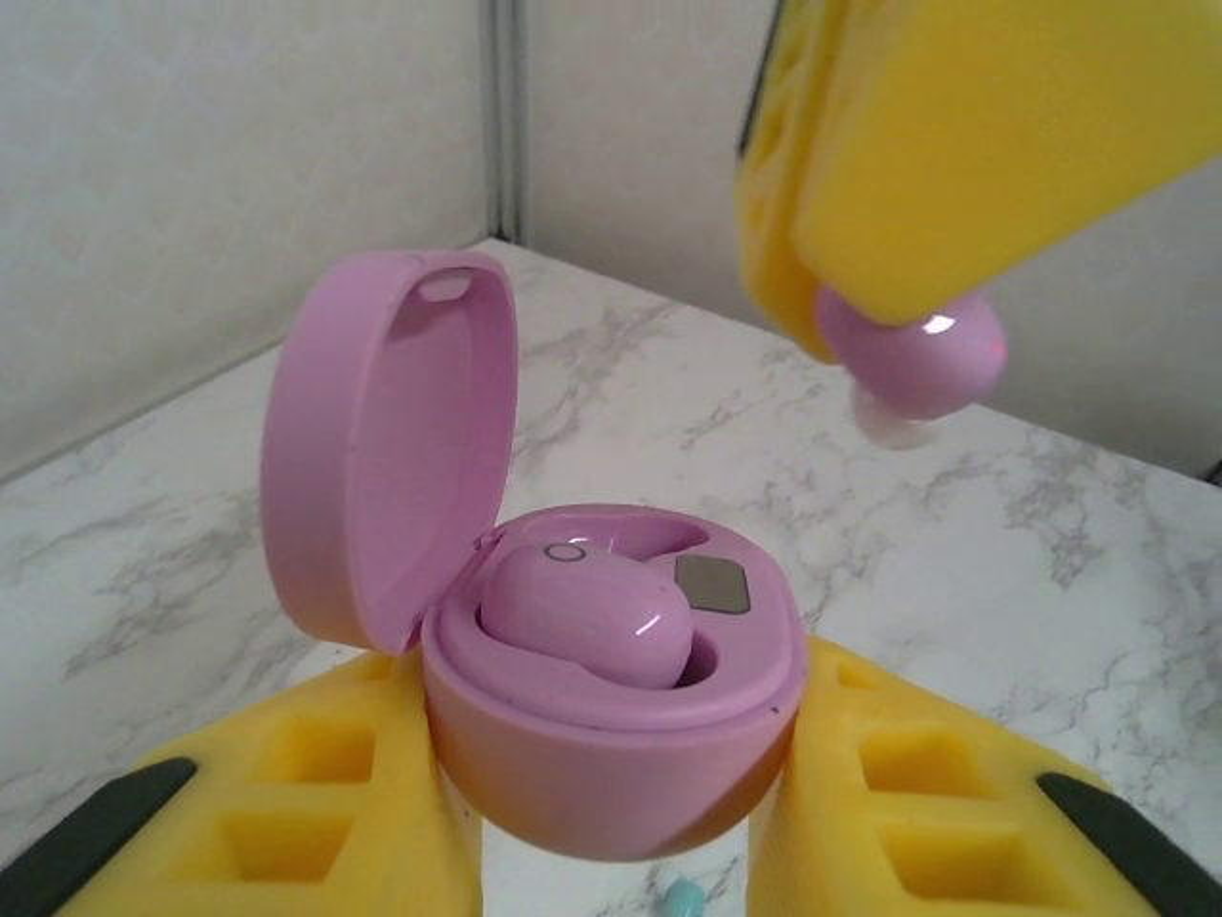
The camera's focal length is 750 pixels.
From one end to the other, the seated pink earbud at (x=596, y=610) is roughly 2.0 cm.
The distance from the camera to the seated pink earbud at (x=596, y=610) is 6.8 cm.
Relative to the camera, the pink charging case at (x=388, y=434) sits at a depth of 8.3 cm.
